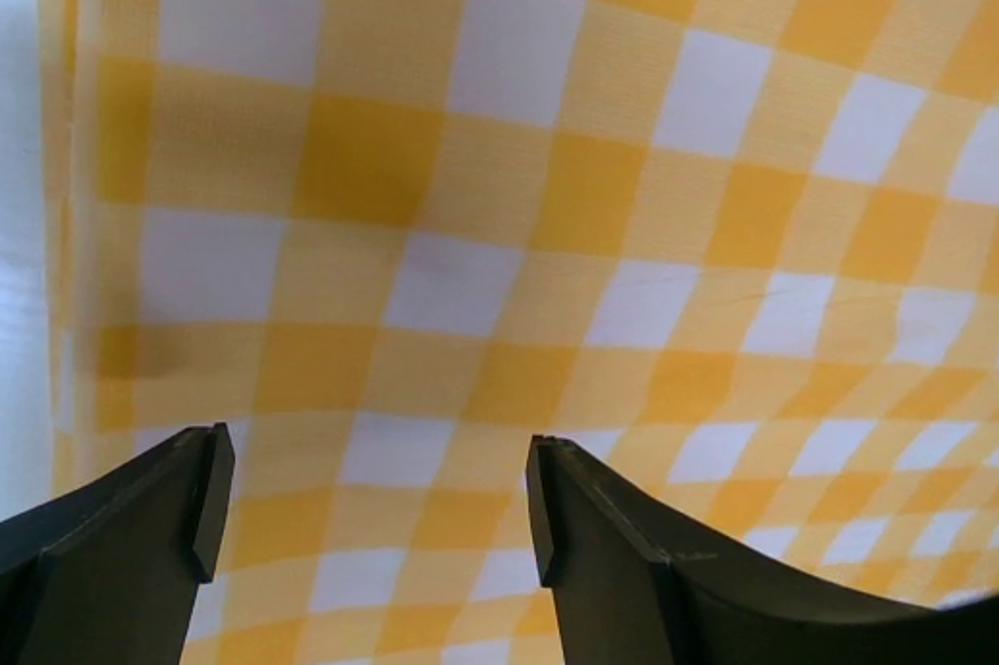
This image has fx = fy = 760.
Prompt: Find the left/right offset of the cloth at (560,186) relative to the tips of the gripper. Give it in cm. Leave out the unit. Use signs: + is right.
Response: 4.0

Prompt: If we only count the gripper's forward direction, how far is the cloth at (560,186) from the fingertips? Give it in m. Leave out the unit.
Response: 0.057

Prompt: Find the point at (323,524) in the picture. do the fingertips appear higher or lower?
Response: higher

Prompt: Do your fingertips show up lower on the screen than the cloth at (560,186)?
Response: yes

